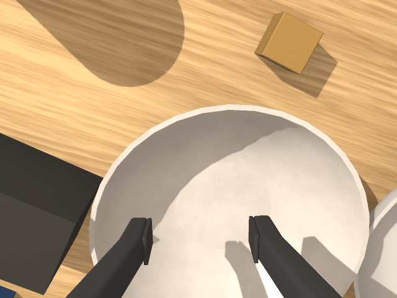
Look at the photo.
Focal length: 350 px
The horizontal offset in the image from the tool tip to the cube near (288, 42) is 5.1 centimeters to the right.
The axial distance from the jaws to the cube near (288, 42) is 5.2 centimeters.
